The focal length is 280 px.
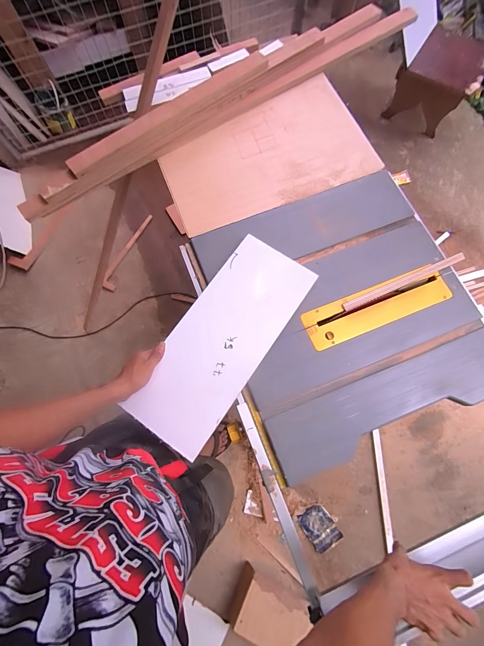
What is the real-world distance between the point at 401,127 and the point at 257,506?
235.3 centimetres

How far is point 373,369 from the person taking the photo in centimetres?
63.2

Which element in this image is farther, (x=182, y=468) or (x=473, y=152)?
(x=473, y=152)

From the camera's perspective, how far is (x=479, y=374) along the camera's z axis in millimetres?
617

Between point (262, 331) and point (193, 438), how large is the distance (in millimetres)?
263

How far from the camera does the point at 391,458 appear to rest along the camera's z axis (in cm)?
136.7

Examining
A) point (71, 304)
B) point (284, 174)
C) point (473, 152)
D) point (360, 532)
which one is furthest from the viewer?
point (473, 152)

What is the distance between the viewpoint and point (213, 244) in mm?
696

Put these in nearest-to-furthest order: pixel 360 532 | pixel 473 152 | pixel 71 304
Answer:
pixel 360 532, pixel 71 304, pixel 473 152

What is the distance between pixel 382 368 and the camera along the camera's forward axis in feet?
2.071

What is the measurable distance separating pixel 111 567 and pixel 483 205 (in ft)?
7.456

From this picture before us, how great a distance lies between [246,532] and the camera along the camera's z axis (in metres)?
1.221

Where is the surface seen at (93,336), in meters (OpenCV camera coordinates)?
(-0.724, 0.067, 1.384)

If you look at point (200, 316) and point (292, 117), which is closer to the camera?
point (200, 316)

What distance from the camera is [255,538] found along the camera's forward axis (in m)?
1.222

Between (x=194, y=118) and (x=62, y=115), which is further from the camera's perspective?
(x=62, y=115)

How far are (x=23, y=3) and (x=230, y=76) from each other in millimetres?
1029

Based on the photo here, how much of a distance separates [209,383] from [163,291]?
103.0 centimetres

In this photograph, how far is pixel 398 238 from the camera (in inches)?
27.95

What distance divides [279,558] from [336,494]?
357 mm

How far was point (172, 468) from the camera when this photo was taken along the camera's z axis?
0.574 m

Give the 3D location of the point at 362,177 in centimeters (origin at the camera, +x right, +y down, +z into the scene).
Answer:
(32.0, -38.8, 75.7)

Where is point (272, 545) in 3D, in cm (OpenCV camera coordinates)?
(13.2, 95.4, 121.9)
